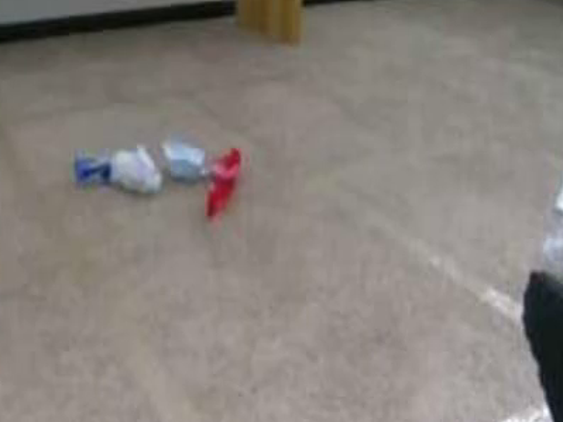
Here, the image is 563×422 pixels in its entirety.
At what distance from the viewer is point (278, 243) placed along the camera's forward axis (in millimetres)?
1208

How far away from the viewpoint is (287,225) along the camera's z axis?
1273 mm

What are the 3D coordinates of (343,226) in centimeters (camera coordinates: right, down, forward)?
(11.2, 2.2, 127.5)

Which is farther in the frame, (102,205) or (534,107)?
(534,107)

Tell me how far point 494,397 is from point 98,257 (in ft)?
2.08

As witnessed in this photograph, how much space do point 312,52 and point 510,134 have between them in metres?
0.78

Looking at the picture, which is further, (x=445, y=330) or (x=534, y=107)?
(x=534, y=107)

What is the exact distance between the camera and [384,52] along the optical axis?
2366 millimetres

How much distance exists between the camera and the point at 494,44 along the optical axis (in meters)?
2.50

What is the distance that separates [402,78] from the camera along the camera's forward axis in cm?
211.4

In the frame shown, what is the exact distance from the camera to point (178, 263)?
113.0cm

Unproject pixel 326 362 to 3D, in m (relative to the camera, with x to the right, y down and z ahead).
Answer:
(0.061, 0.153, 0.935)

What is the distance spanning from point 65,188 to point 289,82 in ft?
2.75

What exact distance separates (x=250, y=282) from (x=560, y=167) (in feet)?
2.73

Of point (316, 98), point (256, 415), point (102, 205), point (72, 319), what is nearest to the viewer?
point (256, 415)

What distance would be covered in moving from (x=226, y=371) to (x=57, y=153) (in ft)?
2.55

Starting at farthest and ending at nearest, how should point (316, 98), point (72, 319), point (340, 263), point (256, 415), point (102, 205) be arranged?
point (316, 98), point (102, 205), point (340, 263), point (72, 319), point (256, 415)

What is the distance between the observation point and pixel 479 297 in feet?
3.61

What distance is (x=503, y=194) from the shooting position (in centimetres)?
143.3

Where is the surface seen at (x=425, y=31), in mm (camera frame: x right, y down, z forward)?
(519, -485, 2629)

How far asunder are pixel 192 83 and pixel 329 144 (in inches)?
20.95

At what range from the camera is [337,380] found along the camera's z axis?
2.957 ft
